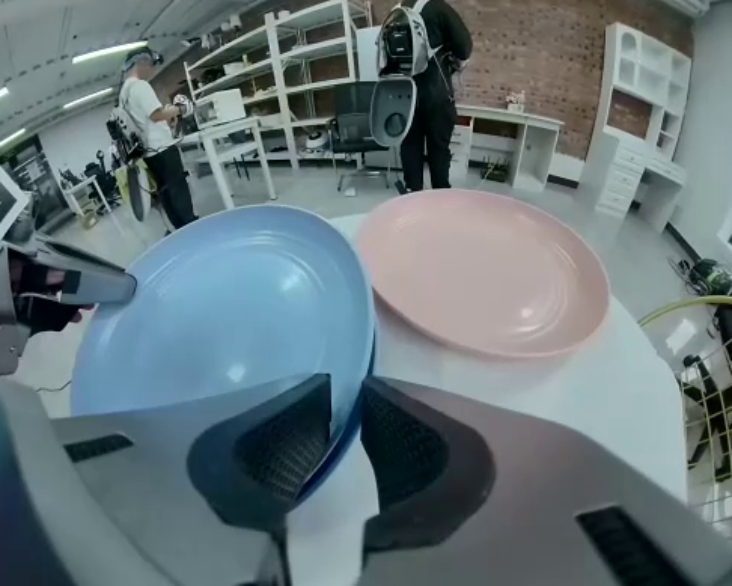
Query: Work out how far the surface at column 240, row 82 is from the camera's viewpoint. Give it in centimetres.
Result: Somewhere near 231.0 centimetres.
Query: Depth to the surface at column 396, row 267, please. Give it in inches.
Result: Roughly 8.7 inches from the viewpoint.
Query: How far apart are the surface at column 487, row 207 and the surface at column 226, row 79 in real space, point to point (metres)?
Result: Around 3.857 metres, point to point.
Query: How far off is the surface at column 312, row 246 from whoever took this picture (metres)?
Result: Looks like 0.151 metres.
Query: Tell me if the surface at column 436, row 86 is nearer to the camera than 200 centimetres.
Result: yes
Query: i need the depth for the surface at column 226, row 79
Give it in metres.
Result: It's about 1.985 metres away.
